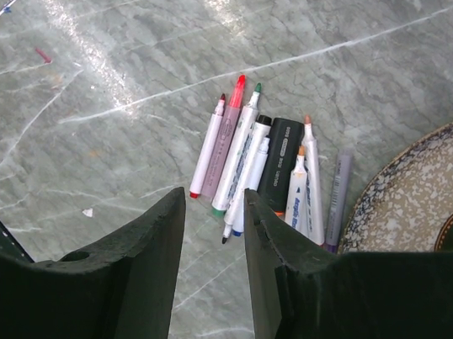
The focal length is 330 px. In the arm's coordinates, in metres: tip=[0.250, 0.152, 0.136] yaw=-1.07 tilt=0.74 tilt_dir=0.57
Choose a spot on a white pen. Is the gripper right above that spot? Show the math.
White pen: at (202, 166)
Spot straight below the gripper: (228, 159)
Error right in the picture ~ -0.020 m
Error up in the picture ~ -0.006 m
Picture right, in the arm's axes = (cos(yaw), sin(yaw)) = (cos(-1.07), sin(-1.07)) = (0.480, -0.877)
Picture up, in the arm's axes = (-sin(yaw), cos(yaw)) = (0.877, 0.480)
Move = error right * picture right + error up * picture up = -0.020 * (0.480, -0.877) + (-0.006) * (0.877, 0.480) = (-0.015, 0.015) m
New position = tip + move = (0.250, 0.152) + (-0.015, 0.015) = (0.235, 0.167) m
Length of the move = sqrt((-0.015)**2 + 0.015**2) = 0.021 m
Lined up (within 0.02 m)? 0.021 >= 0.02, so no
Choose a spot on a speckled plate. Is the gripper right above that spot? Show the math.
Speckled plate: at (402, 209)
Spot straight below the gripper: (228, 159)
Error right in the picture ~ 0.139 m
Error up in the picture ~ -0.040 m
Picture right, in the arm's axes = (cos(yaw), sin(yaw)) = (cos(-1.07), sin(-1.07)) = (0.480, -0.877)
Picture up, in the arm's axes = (-sin(yaw), cos(yaw)) = (0.877, 0.480)
Move = error right * picture right + error up * picture up = 0.139 * (0.480, -0.877) + (-0.040) * (0.877, 0.480) = (0.032, -0.141) m
New position = tip + move = (0.250, 0.152) + (0.032, -0.141) = (0.282, 0.011) m
Length of the move = sqrt(0.032**2 + (-0.141)**2) = 0.145 m
Lined up (within 0.02 m)? 0.145 >= 0.02, so no
